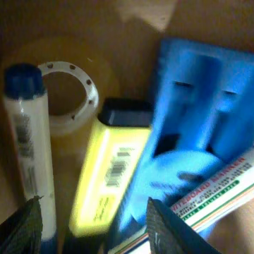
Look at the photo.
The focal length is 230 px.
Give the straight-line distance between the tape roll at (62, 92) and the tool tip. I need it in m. 0.061 metres.
